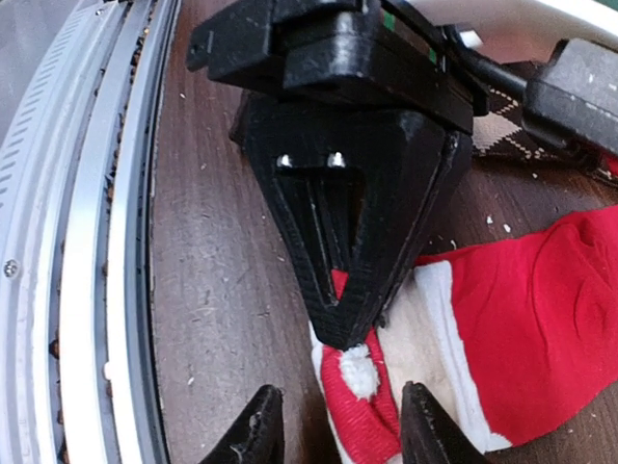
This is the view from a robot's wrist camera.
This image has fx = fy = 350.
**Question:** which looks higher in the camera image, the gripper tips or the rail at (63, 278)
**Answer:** The rail at (63, 278)

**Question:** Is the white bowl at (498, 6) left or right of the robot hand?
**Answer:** Right

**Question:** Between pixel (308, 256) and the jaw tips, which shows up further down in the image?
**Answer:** The jaw tips

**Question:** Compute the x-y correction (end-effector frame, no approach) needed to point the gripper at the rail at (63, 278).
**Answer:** Left: 0.136 meters, then up: 0.003 meters

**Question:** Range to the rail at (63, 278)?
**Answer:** 0.135 meters

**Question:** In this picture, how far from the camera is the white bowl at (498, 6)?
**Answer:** 0.070 meters

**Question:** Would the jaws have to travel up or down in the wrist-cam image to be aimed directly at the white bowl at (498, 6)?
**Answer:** Up

